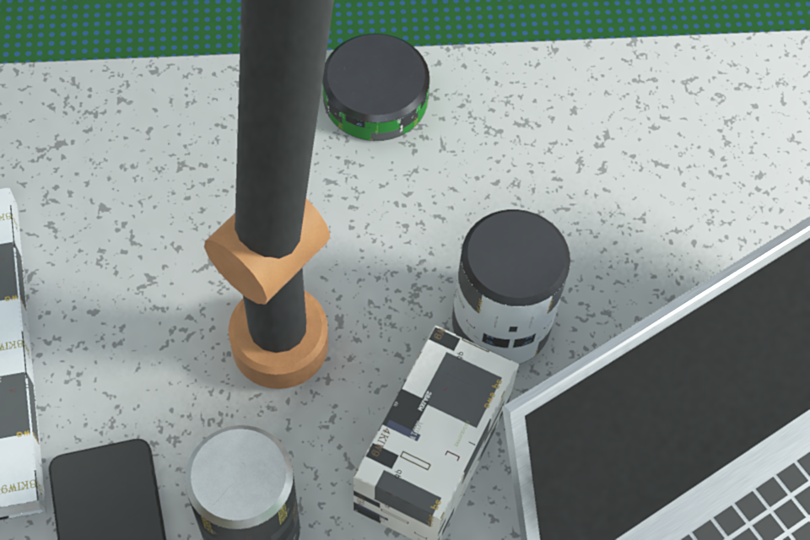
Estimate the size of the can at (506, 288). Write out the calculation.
True size ≈ 10.5 cm
Edge pixels: (488, 349), (529, 212)
Size in the image = √((529 − 488)² + (349 − 212)²) = 143 px
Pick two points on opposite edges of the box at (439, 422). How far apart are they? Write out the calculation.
True size ≈ 13.8 cm
Edge pixels: (387, 526), (478, 345)
Size in the image = √((478 − 387)² + (526 − 345)²) = 203 px
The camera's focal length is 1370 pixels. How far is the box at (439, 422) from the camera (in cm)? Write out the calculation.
Distance = focal length × true size / size in the image = 1370 × 13.8 / 203 = 93.1 cm
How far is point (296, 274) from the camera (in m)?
0.88
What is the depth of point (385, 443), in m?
0.90
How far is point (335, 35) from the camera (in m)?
2.24
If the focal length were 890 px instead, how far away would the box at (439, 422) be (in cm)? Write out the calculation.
Distance = focal length × true size / size in the image = 890 × 13.8 / 203 = 60.5 cm
